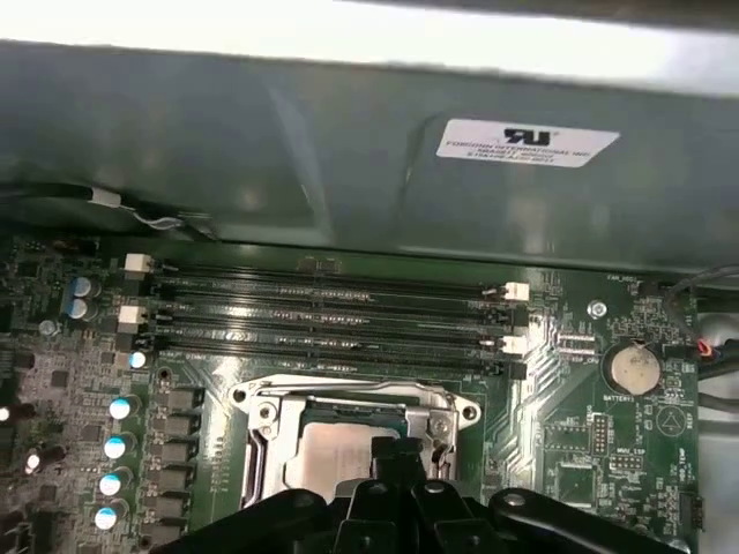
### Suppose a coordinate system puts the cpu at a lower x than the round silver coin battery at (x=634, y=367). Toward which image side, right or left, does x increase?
right

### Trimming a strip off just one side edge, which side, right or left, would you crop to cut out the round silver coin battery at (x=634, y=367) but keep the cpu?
right

